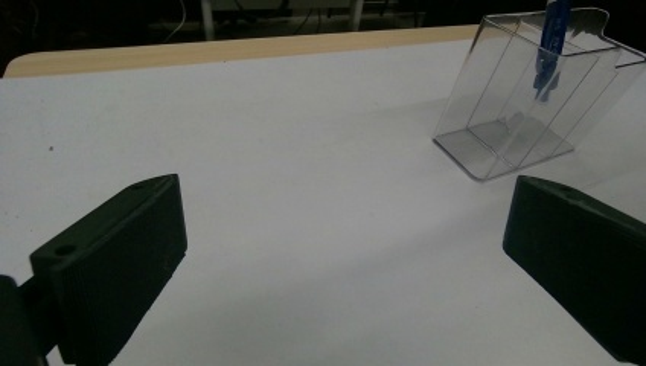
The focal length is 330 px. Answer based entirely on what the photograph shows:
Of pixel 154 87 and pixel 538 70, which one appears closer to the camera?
pixel 538 70

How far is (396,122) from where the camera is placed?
0.303 metres

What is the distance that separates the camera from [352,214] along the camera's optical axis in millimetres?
222

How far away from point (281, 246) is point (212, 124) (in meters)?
0.131

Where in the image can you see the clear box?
[526,98]

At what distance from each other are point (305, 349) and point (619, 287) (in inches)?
5.15

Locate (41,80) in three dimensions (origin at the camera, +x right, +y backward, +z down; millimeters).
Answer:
(-246, -286, -90)

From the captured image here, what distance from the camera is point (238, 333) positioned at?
0.161m

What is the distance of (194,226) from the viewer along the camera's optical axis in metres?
0.201

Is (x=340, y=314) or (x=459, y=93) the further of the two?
(x=459, y=93)

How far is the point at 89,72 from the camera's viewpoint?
335 mm

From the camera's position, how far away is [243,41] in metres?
0.424

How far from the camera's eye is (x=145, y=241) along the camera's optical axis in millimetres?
67

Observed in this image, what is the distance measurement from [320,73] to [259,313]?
26.0 centimetres

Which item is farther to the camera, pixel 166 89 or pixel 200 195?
pixel 166 89

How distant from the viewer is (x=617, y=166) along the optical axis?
0.293 m

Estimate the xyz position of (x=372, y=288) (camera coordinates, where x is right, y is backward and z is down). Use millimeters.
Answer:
(28, -185, 59)
